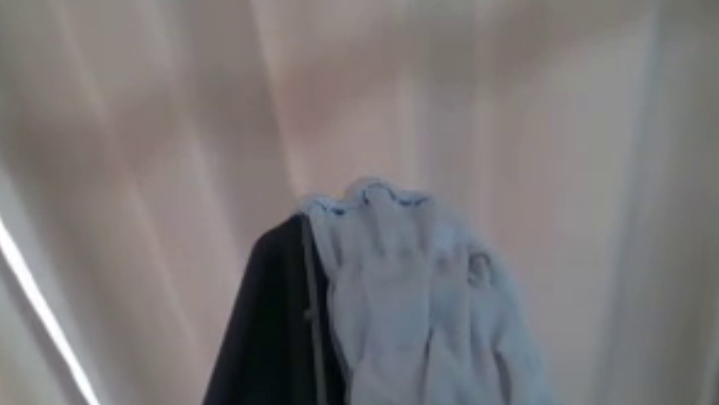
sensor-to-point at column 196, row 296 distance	77 cm
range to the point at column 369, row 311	10 cm
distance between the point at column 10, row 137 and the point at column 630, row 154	58 cm
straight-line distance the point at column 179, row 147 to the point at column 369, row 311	59 cm
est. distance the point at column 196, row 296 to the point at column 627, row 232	47 cm
